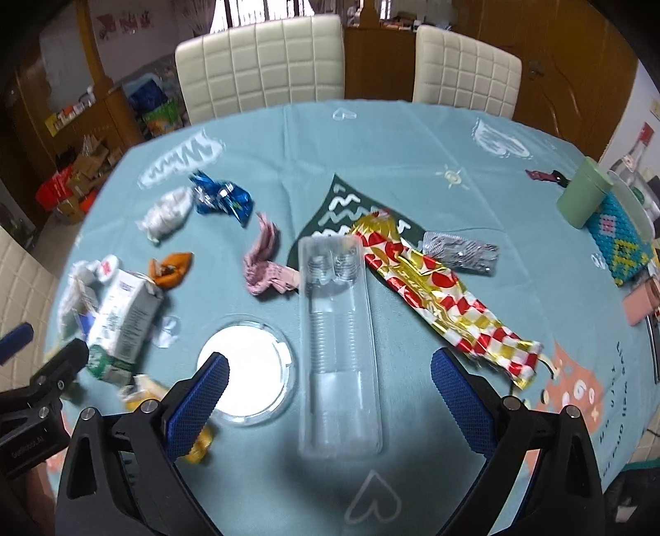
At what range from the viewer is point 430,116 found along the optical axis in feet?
1.290

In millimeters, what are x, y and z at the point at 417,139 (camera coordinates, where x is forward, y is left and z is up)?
(341, -139, 225)

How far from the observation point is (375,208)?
0.861 ft

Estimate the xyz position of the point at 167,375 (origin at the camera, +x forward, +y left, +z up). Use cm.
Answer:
(17.6, 14.1, -8.3)

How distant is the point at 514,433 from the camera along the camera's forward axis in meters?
0.049

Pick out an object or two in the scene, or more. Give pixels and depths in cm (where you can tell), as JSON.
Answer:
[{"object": "green cup", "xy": [583, 198]}, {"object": "silver blister pack", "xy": [460, 251], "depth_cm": 20.6}, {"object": "knitted box", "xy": [622, 243]}, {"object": "long clear plastic tray", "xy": [340, 337]}, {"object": "round clear lid", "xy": [245, 373]}, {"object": "pink phone", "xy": [643, 305]}]

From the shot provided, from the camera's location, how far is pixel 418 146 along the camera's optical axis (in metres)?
0.331

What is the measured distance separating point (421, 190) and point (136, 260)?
0.353 metres

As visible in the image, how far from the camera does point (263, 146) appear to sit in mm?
332

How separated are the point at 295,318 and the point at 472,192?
0.272 metres

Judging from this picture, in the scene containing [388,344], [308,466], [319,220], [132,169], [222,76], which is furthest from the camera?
[222,76]

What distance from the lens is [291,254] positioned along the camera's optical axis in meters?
0.234

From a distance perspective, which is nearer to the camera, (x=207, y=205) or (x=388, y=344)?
(x=388, y=344)

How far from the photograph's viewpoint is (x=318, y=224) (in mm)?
251

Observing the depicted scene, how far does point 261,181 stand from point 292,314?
18.0 cm

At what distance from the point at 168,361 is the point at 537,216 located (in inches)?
18.81

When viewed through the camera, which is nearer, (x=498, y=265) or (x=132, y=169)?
(x=498, y=265)

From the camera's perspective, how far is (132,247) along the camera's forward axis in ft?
0.809
